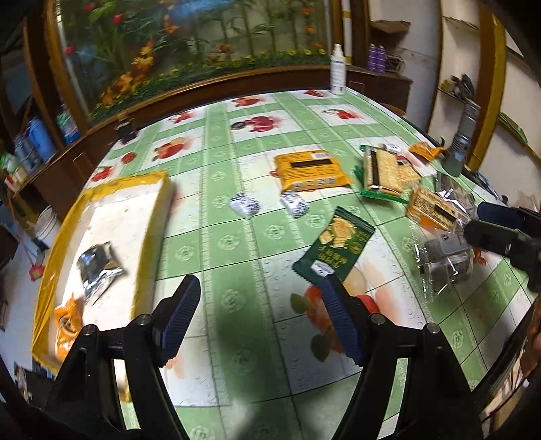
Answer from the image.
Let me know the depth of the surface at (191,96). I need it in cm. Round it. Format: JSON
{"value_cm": 104}
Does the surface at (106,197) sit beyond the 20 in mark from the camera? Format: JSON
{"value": false}
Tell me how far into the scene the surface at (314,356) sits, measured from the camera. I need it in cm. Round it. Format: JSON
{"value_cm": 14}
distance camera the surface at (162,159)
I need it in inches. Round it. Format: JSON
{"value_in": 15}
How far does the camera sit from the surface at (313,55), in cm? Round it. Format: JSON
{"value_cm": 103}
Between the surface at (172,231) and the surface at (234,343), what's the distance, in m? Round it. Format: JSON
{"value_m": 0.16}
